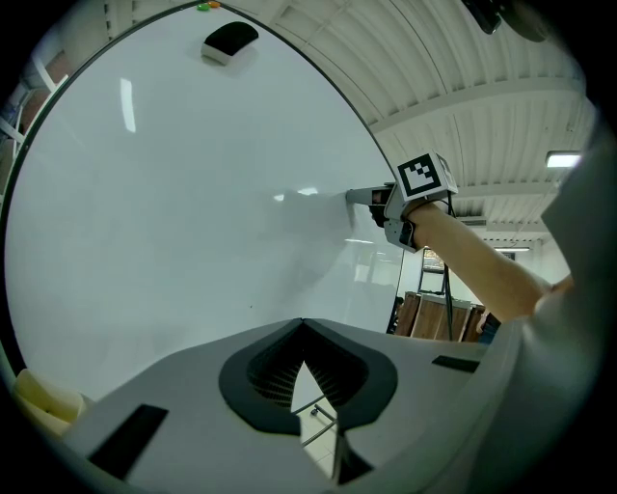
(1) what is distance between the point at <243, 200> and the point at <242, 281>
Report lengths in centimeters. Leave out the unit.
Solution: 10
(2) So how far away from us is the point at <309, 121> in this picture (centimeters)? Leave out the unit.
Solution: 23
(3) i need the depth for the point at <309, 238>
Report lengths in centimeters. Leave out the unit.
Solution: 25
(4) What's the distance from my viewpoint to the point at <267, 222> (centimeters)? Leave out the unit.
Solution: 20
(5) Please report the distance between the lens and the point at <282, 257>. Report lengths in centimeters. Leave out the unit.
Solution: 22
